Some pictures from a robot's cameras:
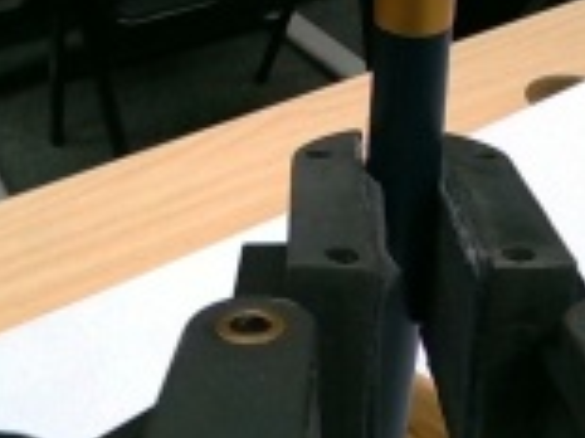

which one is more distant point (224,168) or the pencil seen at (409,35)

point (224,168)

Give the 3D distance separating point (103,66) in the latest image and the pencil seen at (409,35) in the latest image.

approx. 41.0 inches

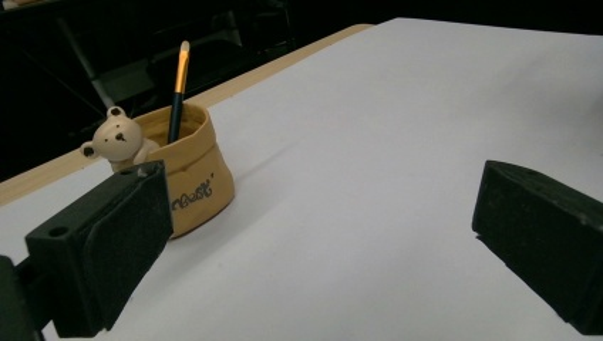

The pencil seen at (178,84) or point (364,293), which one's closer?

point (364,293)

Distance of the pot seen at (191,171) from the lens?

approx. 8.7 inches

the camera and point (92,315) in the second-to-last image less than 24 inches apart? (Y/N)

Y

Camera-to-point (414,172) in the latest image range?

approx. 10.4 inches

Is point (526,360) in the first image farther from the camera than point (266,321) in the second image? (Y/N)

N

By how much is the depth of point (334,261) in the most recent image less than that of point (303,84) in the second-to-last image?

56.0 inches

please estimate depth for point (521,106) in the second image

approx. 12.5 inches

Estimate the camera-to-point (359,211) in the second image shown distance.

approx. 9.4 inches

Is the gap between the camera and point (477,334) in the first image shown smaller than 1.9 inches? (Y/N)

N

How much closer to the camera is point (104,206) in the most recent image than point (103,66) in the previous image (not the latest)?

40.1 inches

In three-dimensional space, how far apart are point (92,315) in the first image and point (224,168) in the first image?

approx. 4.8 inches

